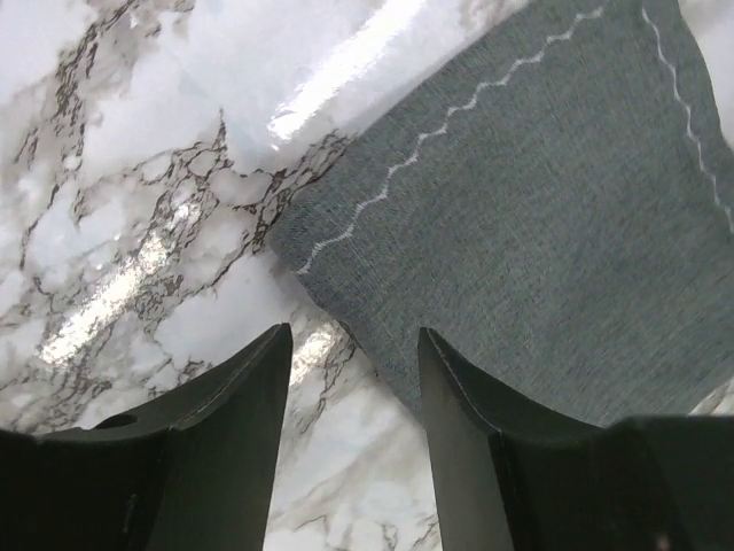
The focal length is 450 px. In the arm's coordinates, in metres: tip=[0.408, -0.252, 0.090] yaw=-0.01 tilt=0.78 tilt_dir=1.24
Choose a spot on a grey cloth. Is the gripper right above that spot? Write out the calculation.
Grey cloth: pixel (531, 211)
Spot straight below the gripper: (326, 313)
Gap right in the picture ≈ 0.116 m
Gap up in the picture ≈ 0.041 m
Picture right, in the arm's axes = (cos(yaw), sin(yaw)) = (cos(-0.01), sin(-0.01)) = (1.000, -0.010)
Picture up, in the arm's axes = (-sin(yaw), cos(yaw)) = (0.010, 1.000)
Move = gap right * picture right + gap up * picture up = 0.116 * (1.000, -0.010) + 0.041 * (0.010, 1.000) = (0.116, 0.040) m
New position = tip + move = (0.408, -0.252) + (0.116, 0.040) = (0.524, -0.212) m
Length of the move = sqrt(0.116^2 + 0.040^2) = 0.123 m
Lined up (within 0.02 m)? 0.123 >= 0.02, so no
